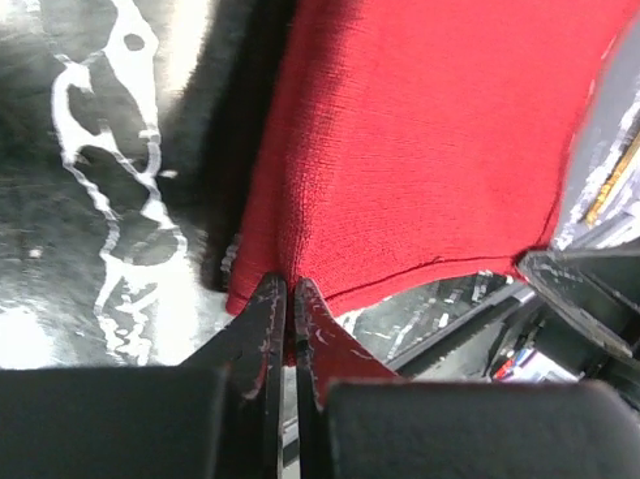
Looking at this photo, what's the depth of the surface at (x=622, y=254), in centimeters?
31.4 centimeters.
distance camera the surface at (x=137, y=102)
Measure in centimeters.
12.3 centimeters.
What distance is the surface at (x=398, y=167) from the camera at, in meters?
0.200 meters.
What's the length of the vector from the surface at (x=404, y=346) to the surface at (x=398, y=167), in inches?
6.9 inches.
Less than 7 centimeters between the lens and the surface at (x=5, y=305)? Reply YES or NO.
NO.
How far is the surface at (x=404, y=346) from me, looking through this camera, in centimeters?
34.2 centimeters.
